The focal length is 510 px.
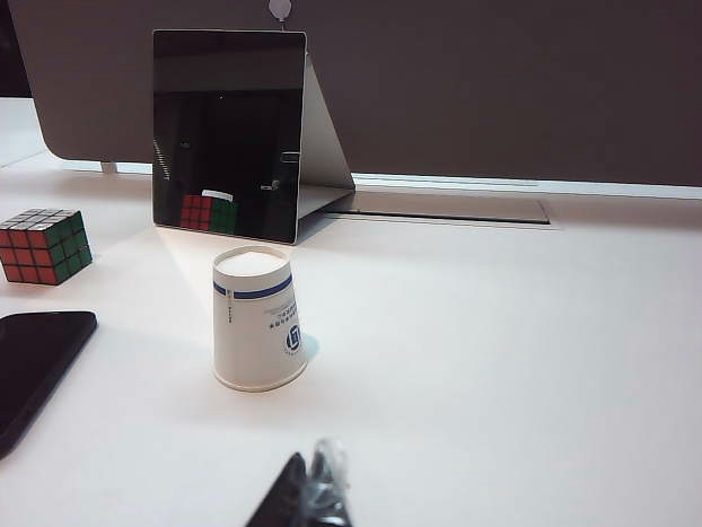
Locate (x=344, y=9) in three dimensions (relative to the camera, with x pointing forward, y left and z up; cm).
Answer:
(68.8, 0.8, 34.0)

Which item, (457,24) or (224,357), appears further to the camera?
(457,24)

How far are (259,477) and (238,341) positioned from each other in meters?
0.092

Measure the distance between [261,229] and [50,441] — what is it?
32.7cm

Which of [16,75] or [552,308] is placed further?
[16,75]

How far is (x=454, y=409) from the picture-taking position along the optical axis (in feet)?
1.143

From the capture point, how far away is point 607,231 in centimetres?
62.6

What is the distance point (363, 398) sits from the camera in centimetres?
35.7

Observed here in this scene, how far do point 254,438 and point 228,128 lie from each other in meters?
0.390

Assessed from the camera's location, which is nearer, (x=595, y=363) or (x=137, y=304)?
(x=595, y=363)

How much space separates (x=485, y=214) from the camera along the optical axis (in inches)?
26.75

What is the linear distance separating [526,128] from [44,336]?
0.628 metres

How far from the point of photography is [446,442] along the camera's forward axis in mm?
321

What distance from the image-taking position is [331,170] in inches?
28.62

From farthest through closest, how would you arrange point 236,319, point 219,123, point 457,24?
point 457,24 → point 219,123 → point 236,319

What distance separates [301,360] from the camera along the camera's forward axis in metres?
0.387

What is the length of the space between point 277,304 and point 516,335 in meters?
0.205

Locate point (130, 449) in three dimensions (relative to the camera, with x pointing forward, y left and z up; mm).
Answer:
(318, 135, -114)

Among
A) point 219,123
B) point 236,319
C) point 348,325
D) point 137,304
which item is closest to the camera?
point 236,319

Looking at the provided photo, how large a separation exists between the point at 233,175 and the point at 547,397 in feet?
1.379

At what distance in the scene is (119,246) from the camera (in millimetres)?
592

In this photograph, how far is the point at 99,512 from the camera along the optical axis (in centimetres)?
27.9

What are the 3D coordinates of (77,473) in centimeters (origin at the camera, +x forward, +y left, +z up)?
(30.3, 15.9, -12.2)
